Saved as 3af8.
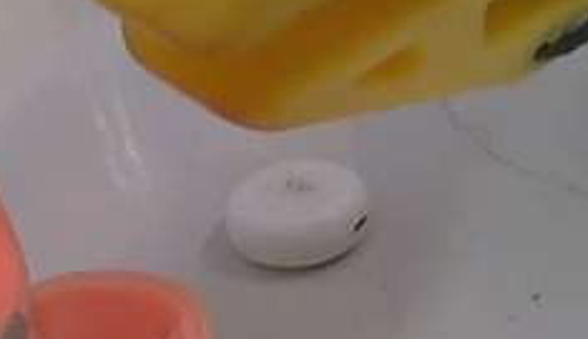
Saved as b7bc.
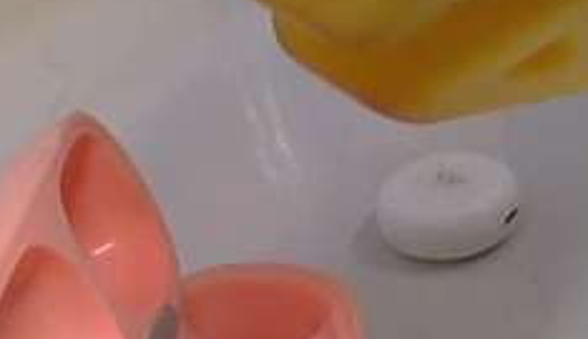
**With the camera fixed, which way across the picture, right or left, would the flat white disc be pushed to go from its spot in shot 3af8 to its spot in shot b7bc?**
right

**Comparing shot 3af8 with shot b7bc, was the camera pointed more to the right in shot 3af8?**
yes

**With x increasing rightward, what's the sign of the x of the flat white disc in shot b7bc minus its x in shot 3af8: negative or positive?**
positive

